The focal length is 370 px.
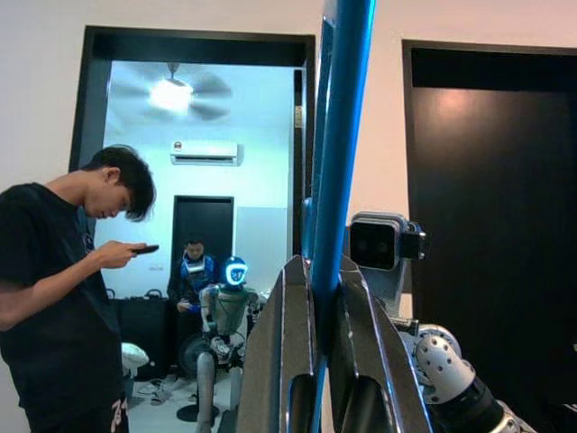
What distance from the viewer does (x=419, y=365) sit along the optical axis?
0.314 meters

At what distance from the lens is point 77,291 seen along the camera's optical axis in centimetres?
90.4

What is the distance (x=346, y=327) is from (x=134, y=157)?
3.644ft

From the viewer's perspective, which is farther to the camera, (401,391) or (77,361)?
(77,361)

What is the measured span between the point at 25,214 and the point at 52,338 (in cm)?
30.2

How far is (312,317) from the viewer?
3.03 inches

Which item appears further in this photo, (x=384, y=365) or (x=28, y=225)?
(x=28, y=225)

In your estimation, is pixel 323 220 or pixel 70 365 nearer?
pixel 323 220

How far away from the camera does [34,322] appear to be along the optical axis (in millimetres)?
864

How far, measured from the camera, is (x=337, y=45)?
69mm

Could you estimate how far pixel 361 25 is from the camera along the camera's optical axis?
0.218ft

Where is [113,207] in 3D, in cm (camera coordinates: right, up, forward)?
(-49.4, 2.0, 101.8)

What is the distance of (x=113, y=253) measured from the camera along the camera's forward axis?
943mm

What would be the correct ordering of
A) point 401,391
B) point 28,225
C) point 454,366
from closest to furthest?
1. point 401,391
2. point 454,366
3. point 28,225

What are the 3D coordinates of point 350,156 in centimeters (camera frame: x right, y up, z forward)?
(1.2, 1.2, 7.4)

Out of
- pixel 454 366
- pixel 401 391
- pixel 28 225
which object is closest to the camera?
pixel 401 391

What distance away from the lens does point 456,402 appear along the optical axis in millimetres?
309

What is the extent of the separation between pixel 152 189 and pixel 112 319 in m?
0.378

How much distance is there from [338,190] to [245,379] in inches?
1.58

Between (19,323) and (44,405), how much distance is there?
205 mm

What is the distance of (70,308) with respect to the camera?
892 millimetres

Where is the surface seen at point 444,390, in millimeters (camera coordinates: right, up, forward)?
(129, -148, 309)
